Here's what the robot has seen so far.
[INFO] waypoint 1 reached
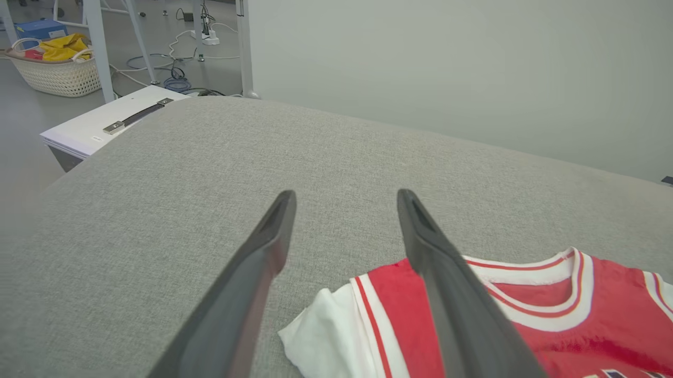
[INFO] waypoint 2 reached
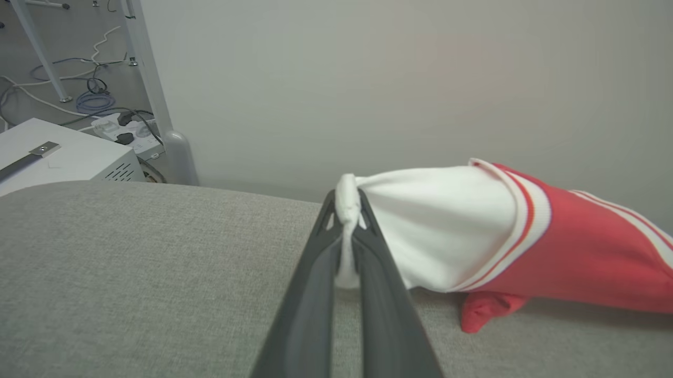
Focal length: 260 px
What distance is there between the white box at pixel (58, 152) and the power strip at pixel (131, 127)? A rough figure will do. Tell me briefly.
330mm or so.

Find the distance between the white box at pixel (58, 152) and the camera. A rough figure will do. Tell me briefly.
That's 458mm.

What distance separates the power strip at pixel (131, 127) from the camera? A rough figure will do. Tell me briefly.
Looks like 755mm.

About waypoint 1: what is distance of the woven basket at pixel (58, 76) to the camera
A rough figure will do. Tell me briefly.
Close to 887mm.

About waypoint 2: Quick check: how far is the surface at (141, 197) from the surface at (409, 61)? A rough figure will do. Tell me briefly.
Around 328mm.

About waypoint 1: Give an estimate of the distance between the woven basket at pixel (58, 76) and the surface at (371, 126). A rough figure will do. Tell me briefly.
Straight line: 1216mm.

